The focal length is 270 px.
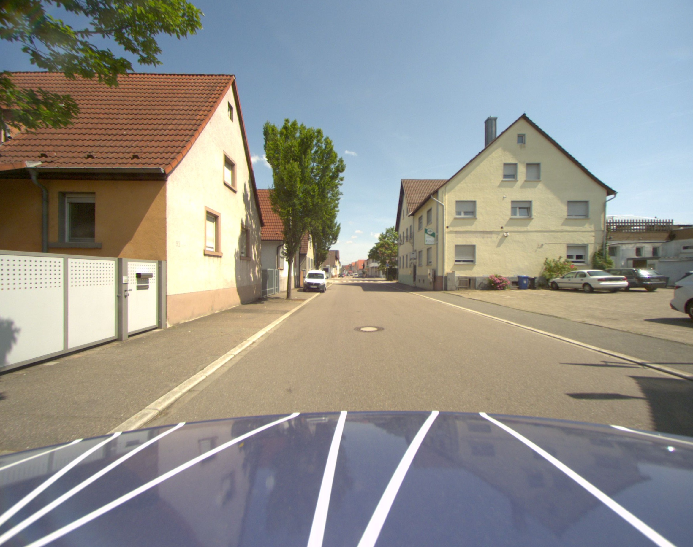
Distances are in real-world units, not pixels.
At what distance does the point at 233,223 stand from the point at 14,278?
304 inches

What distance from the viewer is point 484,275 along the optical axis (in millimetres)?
21622

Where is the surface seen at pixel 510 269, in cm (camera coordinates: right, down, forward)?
(1298, -30, 2149)

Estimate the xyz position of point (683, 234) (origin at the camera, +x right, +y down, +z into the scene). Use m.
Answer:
(25.11, -2.89, 20.38)

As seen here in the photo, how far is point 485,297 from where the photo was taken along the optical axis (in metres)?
16.3

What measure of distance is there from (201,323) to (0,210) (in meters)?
5.57

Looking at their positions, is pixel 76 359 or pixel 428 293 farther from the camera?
pixel 428 293

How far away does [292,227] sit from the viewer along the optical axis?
12.4 m

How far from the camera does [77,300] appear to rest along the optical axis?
4.80 meters

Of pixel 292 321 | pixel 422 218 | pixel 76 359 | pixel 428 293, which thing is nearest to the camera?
pixel 76 359

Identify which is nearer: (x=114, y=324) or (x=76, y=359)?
(x=76, y=359)

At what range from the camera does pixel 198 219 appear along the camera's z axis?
8524 millimetres

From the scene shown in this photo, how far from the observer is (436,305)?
1341 centimetres

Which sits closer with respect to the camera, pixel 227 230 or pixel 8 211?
pixel 8 211

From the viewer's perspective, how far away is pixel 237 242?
11.6 metres

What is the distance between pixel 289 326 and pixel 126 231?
4976mm

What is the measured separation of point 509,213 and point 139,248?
23.6 meters

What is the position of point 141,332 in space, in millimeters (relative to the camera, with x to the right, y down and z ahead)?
(-4841, 1407, 6333)

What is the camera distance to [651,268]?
19.4 m

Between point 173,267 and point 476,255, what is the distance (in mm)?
20772

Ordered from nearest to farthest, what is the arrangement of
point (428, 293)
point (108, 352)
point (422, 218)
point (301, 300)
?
1. point (108, 352)
2. point (301, 300)
3. point (428, 293)
4. point (422, 218)

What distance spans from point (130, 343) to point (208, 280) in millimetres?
3365

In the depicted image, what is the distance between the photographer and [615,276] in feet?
53.0
